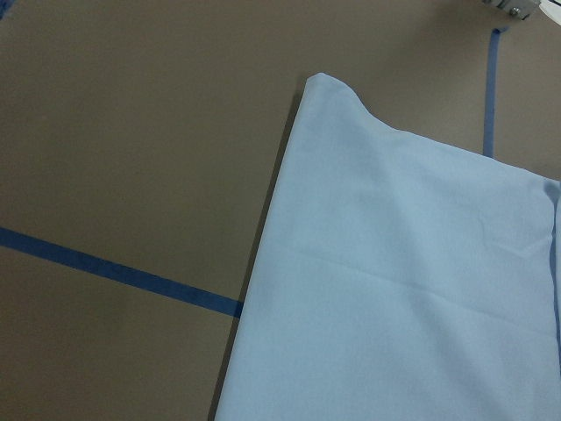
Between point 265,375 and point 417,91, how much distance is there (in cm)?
26.6

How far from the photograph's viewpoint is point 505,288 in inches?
11.83

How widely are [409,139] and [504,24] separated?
203mm

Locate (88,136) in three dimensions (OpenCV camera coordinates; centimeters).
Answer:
(-12.7, -5.1, 26.9)

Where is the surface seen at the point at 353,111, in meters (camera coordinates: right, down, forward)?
(0.058, -0.081, 0.327)

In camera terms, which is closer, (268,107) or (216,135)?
(216,135)

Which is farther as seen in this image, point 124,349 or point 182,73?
point 182,73

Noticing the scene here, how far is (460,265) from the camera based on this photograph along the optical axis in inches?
11.75

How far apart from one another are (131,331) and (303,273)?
0.356 ft

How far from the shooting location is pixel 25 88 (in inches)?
10.64

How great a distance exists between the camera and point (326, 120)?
0.316 m

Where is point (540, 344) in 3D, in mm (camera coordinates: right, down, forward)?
(186, 94, 291)

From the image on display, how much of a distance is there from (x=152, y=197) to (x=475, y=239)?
240 millimetres

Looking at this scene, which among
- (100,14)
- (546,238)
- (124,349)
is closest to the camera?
(124,349)

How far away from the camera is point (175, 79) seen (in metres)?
0.301

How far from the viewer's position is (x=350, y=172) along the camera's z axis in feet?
0.975

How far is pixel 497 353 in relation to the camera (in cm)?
28.0

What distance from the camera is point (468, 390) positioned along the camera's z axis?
0.265 metres

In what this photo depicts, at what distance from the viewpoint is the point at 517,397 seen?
0.893 ft

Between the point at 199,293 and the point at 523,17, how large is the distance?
0.439 meters

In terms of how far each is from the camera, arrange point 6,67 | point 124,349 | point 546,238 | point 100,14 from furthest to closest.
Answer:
point 546,238, point 100,14, point 6,67, point 124,349

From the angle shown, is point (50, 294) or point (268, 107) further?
point (268, 107)

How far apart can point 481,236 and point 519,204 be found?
5.5 cm
